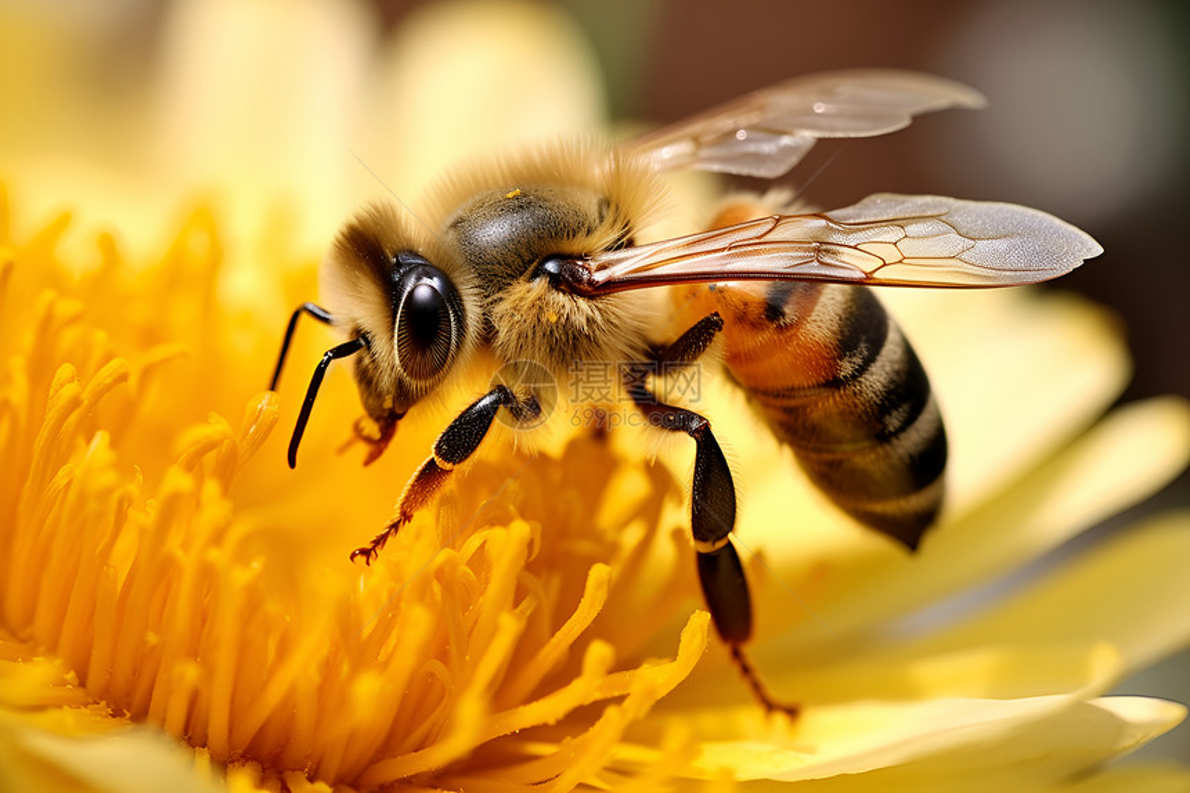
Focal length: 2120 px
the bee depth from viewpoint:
0.03 meters
